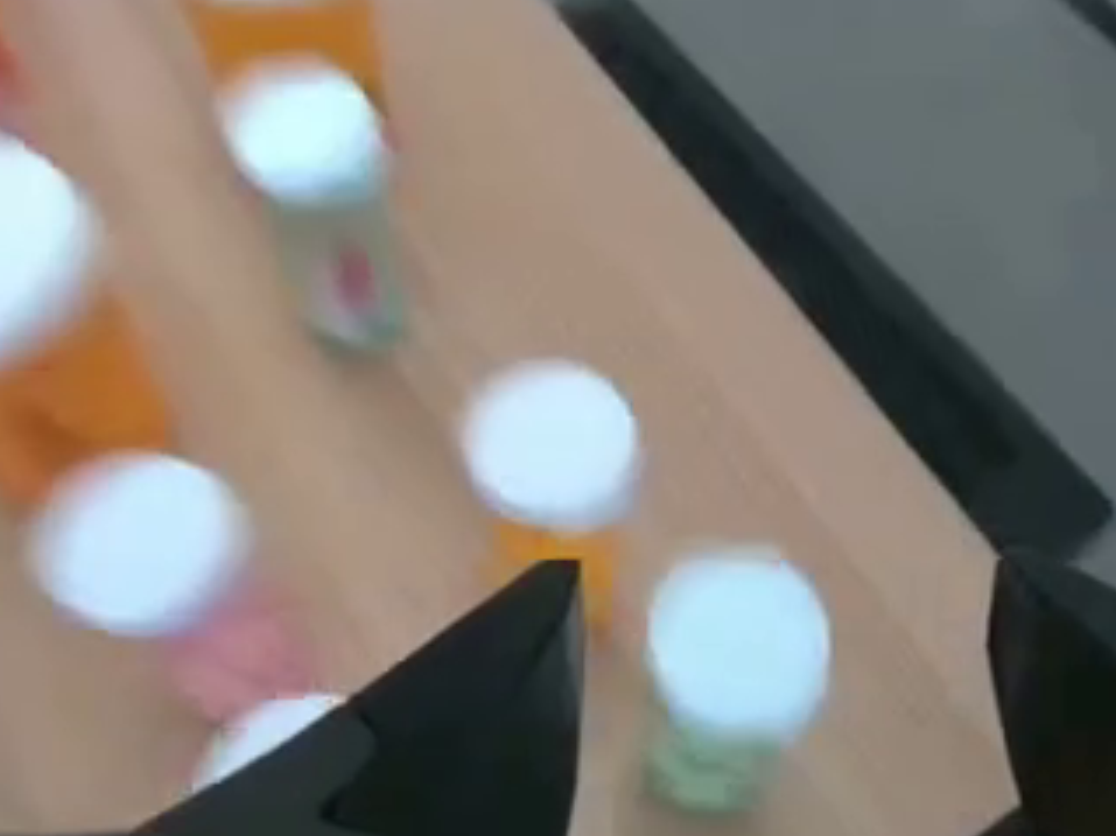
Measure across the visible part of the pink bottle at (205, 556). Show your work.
Real span ≈ 2.2 cm
Opposite edges: (144, 639), (242, 507)
Span in pixels = √((242 - 144)² + (639 - 507)²) = 164 px
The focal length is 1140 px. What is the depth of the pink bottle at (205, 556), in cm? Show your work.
Distance = focal length × real span / span in pixels = 1140 × 2.2 / 164 = 15.3 cm
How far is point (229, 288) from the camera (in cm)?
24.6
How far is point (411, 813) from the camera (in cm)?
6.1
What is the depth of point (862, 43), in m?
1.64
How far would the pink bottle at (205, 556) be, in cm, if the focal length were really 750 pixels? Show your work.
Distance = focal length × real span / span in pixels = 750 × 2.2 / 164 = 10.1 cm
